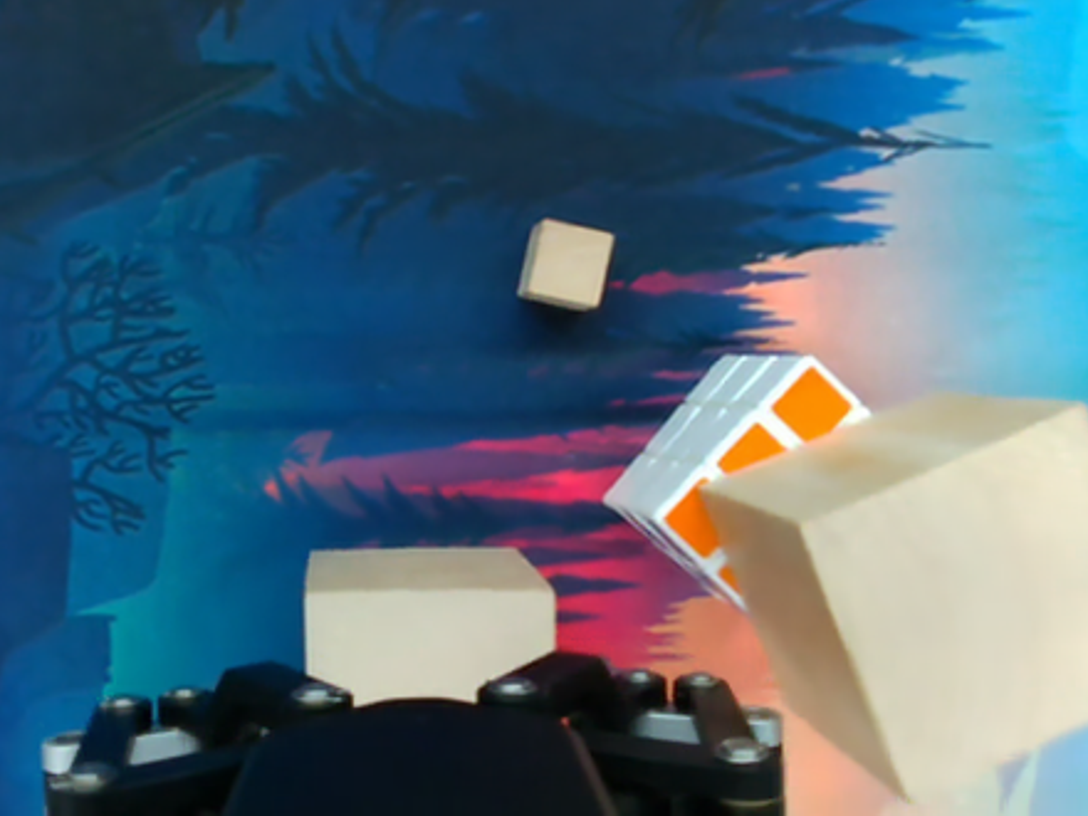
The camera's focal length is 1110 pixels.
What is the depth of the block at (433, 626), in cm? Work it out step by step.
Actual size ≈ 5.8 cm
Edges: (305, 626), (555, 626)
Size in pixels = 555 − 305 = 250 px
Depth = focal length × actual size ÷ size in pixels = 1110 × 5.8 ÷ 250 = 25.8 cm
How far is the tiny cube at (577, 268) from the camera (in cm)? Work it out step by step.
Actual size ≈ 2.3 cm
Edges: (525, 256), (607, 275)
Size in pixels = √((607 − 525)² + (275 − 256)²) = 84 px
Depth = focal length × actual size ÷ size in pixels = 1110 × 2.3 ÷ 84 = 30.4 cm
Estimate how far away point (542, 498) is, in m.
0.321
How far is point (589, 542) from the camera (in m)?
0.322
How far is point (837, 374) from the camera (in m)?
0.326
